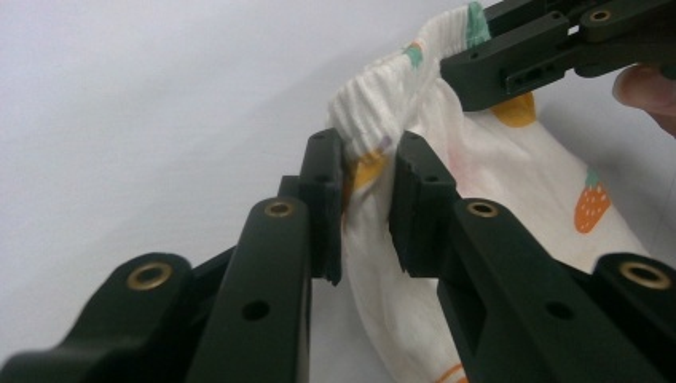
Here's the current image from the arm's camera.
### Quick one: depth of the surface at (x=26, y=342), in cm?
10.2 cm.

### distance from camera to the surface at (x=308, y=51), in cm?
18.8 cm.

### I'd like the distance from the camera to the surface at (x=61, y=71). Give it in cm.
14.5 cm.

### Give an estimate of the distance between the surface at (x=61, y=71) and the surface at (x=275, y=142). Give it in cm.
9.4 cm.

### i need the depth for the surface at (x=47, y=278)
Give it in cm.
11.0 cm.

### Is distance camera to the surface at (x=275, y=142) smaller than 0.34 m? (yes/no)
Yes.

